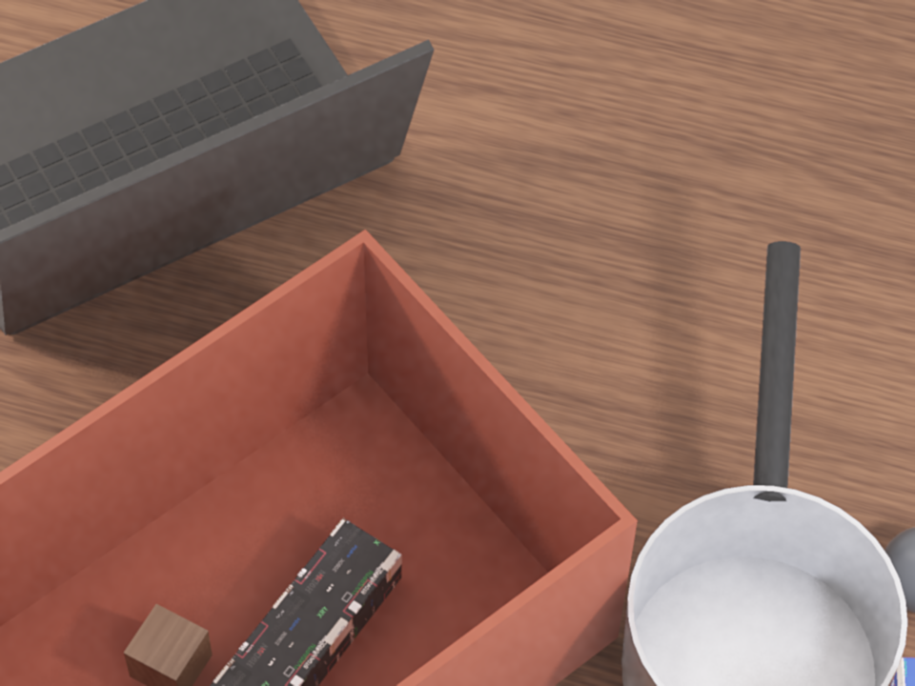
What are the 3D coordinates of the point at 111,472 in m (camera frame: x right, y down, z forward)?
(-0.216, 0.081, 1.622)

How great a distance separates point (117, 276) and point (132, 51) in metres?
0.20

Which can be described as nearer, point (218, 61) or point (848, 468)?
point (848, 468)

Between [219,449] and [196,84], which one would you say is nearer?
[219,449]

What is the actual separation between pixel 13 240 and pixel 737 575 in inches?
20.19

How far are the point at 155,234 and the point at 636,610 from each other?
40.6 cm

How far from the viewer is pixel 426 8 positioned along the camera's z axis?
1.93 m

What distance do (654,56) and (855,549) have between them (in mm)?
452

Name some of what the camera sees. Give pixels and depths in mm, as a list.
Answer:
- block (168, 650): 1625 mm

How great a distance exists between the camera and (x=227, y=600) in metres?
1.68

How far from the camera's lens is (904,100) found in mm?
1894

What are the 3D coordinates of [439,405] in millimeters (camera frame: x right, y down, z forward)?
(-11, 40, 1685)

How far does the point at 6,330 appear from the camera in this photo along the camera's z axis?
5.792 feet

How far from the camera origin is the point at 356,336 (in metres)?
1.72

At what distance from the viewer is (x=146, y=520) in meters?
1.71

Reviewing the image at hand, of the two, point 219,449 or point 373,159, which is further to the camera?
point 373,159

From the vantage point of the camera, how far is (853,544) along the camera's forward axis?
1632mm

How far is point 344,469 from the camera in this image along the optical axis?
1733 millimetres
